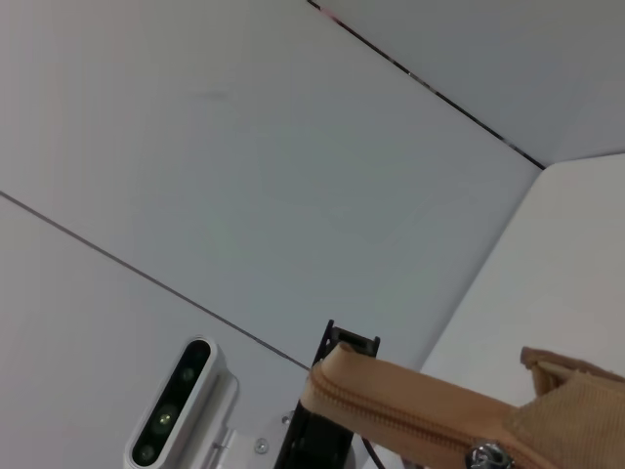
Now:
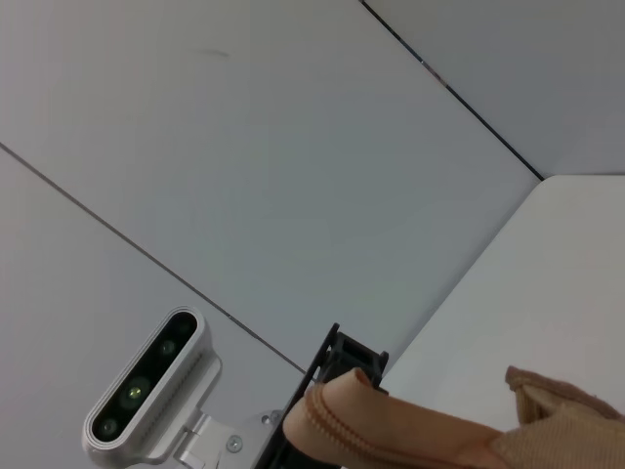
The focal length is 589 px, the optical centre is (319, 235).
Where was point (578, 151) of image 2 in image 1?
[571, 137]
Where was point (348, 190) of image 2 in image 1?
[354, 204]
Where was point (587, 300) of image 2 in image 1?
[596, 279]
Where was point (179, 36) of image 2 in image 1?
[176, 83]
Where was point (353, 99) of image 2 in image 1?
[347, 117]
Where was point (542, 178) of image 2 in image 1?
[543, 167]
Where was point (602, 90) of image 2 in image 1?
[581, 76]
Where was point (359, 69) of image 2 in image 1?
[350, 89]
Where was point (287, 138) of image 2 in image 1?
[290, 163]
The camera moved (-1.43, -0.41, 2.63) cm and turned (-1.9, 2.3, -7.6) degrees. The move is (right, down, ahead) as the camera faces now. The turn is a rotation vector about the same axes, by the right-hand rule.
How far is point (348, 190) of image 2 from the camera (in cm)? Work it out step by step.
Match in image 1: (354, 204)
Lens distortion: small
Corrected for the turn = (354, 204) rotated by (1.9, -2.3, 7.6) degrees = (336, 188)
Parallax in x = 336 - 348 = -12 px
Pixels from centre = 336 - 319 = 17 px
Depth = (focal length · move right - pixels from centre · move ahead) / parallax = (589 · (-1.43) - 17 · 2.63) / (-12) = (-842.27 - 44.71) / (-12) = -886.98 / (-12) = 73.9 cm
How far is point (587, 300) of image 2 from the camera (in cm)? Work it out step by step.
Match in image 1: (596, 279)
Lens distortion: small
Corrected for the turn = (596, 279) rotated by (1.9, -2.3, 7.6) degrees = (560, 293)
Parallax in x = 560 - 587 = -27 px
Pixels from centre = 560 - 319 = 241 px
Depth = (focal length · move right - pixels from centre · move ahead) / parallax = (589 · (-1.43) - 241 · 2.63) / (-27) = (-842.27 - 633.83) / (-27) = -1476.1 / (-27) = 54.7 cm
